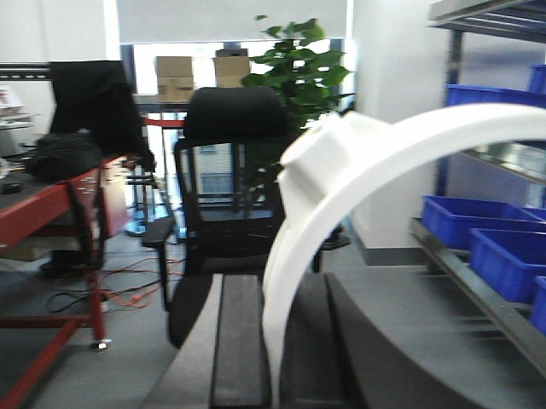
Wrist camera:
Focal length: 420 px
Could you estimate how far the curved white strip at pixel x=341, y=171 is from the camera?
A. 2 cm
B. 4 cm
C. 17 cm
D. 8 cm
D. 8 cm
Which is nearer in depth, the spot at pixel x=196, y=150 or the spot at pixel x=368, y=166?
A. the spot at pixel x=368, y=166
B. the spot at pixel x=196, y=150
A. the spot at pixel x=368, y=166
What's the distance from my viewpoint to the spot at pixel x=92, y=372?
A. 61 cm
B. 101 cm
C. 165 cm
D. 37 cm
C. 165 cm
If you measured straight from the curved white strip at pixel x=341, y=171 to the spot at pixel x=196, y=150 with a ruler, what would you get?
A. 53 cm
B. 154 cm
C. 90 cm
B. 154 cm
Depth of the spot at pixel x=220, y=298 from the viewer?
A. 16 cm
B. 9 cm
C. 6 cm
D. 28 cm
B. 9 cm
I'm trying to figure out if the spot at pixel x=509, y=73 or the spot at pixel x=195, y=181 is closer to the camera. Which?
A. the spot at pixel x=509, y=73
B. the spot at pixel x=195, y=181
B. the spot at pixel x=195, y=181
